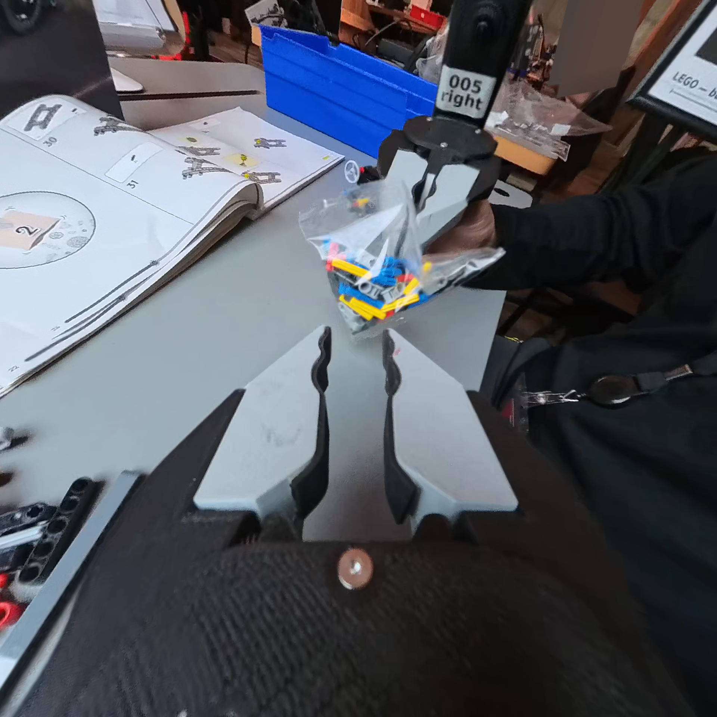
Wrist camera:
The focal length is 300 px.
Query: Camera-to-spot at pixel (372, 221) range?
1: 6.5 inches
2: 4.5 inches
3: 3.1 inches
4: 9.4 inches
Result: 1
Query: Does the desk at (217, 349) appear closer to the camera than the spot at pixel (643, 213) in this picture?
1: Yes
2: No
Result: 1
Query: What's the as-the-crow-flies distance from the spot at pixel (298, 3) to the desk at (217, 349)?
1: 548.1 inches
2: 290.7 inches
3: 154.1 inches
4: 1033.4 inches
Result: 3
